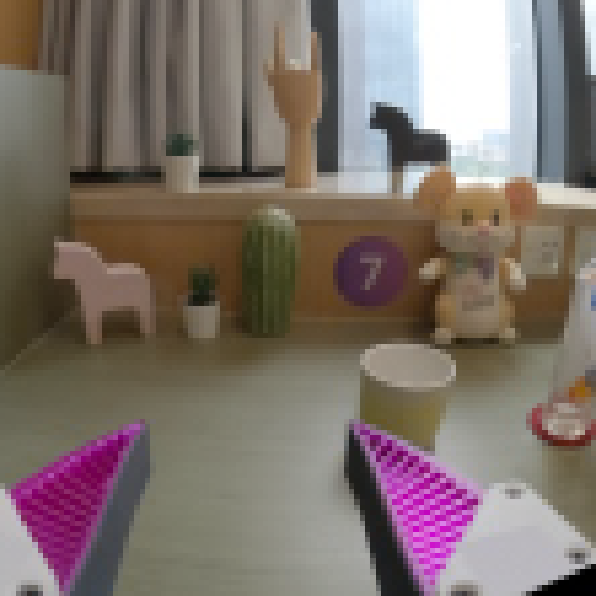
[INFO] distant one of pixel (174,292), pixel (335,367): pixel (174,292)
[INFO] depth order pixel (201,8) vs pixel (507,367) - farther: pixel (201,8)
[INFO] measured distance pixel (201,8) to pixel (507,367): 0.912 m
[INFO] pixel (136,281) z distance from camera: 0.654 m
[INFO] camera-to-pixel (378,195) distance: 0.710 m
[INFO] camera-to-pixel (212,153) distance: 0.960 m
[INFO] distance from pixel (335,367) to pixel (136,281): 0.307 m
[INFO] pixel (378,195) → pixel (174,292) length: 0.369 m
